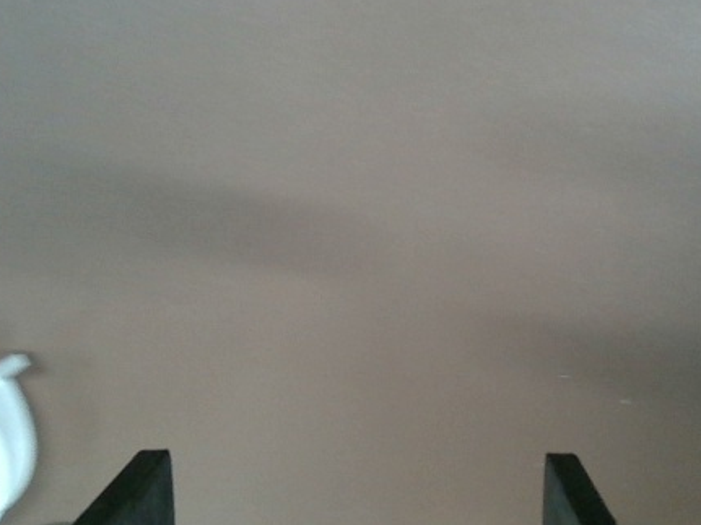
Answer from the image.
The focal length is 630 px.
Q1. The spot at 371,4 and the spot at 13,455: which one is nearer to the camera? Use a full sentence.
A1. The spot at 371,4 and the spot at 13,455 differ in depth, and the closer of them is the spot at 371,4.

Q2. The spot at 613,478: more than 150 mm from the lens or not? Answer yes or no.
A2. Yes.

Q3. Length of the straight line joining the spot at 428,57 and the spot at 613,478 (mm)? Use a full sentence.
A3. The spot at 428,57 and the spot at 613,478 are 246 mm apart.

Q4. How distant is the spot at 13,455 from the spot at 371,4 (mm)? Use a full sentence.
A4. The spot at 13,455 lies at a distance from the spot at 371,4 of about 309 mm.

